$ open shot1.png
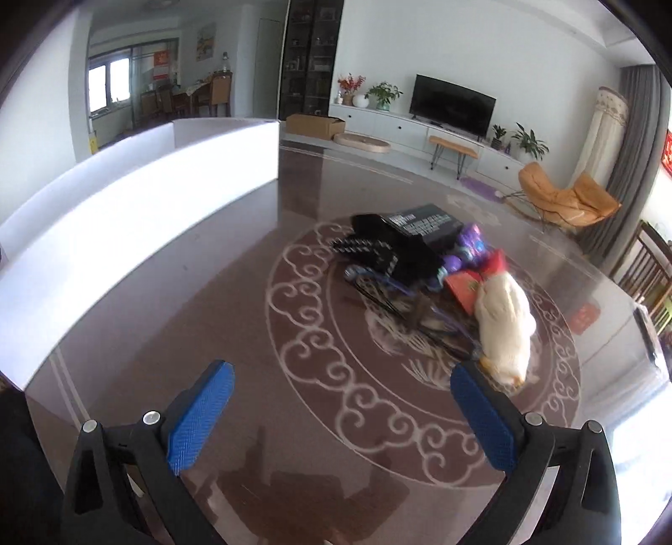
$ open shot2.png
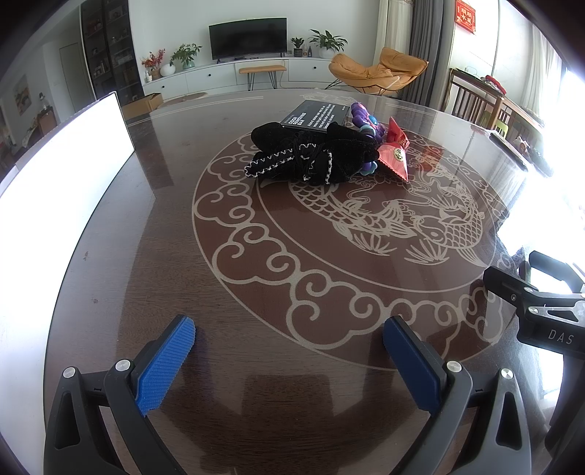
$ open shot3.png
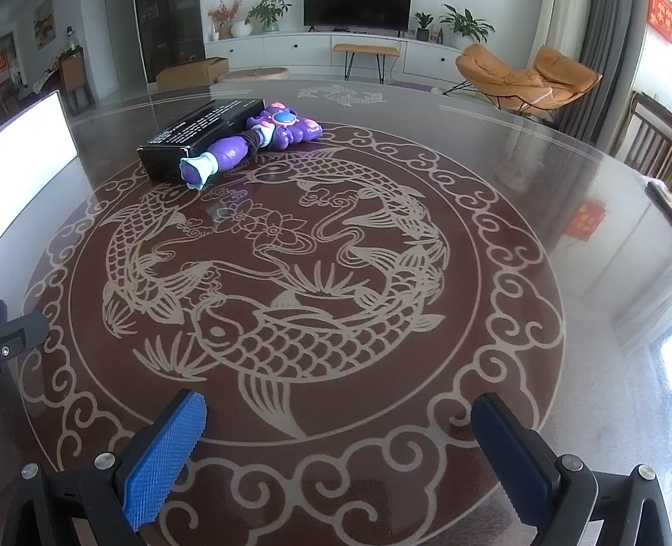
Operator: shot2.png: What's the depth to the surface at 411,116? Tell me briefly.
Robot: Approximately 340 mm.
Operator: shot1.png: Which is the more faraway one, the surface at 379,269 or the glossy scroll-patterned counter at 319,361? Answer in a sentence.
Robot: The farther one is the surface at 379,269.
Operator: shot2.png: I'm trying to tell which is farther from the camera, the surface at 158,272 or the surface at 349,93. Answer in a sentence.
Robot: The surface at 349,93 is more distant.
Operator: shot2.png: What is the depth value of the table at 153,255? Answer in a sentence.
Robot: The table at 153,255 sits about 142 mm away.
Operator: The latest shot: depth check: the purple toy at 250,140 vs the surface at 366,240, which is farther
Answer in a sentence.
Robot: The purple toy at 250,140 is farther.
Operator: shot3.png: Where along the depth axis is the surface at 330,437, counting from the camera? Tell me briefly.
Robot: Close to 111 mm.
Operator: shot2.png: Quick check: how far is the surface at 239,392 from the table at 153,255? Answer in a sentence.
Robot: That's roughly 109 mm.
